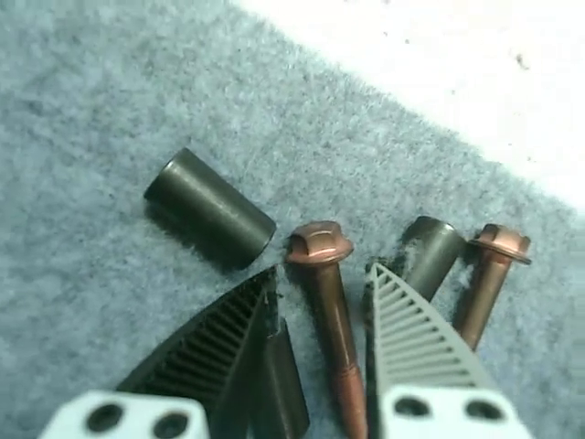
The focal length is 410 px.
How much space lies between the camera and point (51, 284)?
11.1 cm

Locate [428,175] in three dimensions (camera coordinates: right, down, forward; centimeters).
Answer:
(4.8, -1.6, 14.5)

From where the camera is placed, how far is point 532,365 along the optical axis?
162 mm

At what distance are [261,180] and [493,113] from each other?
0.300ft

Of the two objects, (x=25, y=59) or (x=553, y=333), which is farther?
(x=553, y=333)

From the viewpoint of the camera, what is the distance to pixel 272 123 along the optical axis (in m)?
0.128

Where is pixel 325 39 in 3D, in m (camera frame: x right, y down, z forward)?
(0.011, -0.058, 0.132)

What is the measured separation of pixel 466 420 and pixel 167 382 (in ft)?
0.195

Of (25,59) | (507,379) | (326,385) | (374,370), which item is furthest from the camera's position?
(507,379)

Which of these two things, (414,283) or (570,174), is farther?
(570,174)

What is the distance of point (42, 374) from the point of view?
111 millimetres

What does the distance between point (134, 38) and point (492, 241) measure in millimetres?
129

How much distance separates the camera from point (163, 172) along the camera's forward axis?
105 mm

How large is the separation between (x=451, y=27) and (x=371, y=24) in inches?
1.24

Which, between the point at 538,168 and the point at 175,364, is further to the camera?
the point at 538,168

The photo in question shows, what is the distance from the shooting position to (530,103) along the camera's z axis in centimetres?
15.8

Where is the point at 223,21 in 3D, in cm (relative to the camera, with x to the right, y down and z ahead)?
(-2.1, -5.9, 12.3)

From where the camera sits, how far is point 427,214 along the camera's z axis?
0.477 ft

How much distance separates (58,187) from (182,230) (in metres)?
0.034

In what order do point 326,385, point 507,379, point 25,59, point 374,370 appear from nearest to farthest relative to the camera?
point 374,370 < point 25,59 < point 326,385 < point 507,379

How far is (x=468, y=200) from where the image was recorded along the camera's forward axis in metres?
0.150

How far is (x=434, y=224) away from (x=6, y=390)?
13.1cm

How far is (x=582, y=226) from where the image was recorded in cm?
16.7
